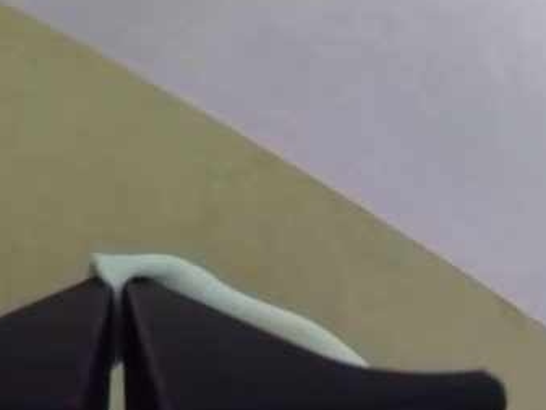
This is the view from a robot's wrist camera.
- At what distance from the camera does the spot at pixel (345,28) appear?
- It's roughly 15.9 inches from the lens.
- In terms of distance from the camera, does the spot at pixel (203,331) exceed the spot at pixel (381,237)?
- no
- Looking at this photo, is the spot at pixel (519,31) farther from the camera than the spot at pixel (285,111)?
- no
